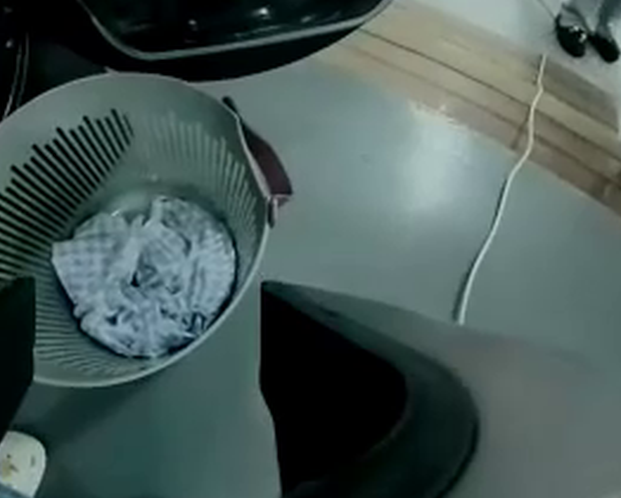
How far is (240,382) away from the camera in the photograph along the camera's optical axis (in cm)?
54.5

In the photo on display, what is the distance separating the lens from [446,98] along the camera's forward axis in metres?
0.901

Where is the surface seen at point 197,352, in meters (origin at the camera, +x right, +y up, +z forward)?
(-0.155, -0.159, 0.542)

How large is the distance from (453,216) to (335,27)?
0.445m

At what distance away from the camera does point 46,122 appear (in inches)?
13.23

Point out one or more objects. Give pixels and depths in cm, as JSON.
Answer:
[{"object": "floor", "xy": [145, 406], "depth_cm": 50.6}]

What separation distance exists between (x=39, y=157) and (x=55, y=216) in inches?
5.00

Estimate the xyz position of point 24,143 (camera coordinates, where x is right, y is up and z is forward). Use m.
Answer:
(-0.344, 0.110, 0.332)

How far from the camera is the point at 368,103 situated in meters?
0.745

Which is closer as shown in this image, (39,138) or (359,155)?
(39,138)

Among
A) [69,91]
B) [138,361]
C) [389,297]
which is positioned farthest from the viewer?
[389,297]

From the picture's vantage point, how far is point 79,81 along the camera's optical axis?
1.035 feet

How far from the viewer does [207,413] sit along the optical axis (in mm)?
523

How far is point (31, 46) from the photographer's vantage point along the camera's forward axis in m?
0.282

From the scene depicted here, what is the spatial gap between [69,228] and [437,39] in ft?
3.688

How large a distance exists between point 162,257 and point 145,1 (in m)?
0.356

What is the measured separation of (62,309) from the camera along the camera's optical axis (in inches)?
18.73

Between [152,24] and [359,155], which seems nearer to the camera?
[152,24]
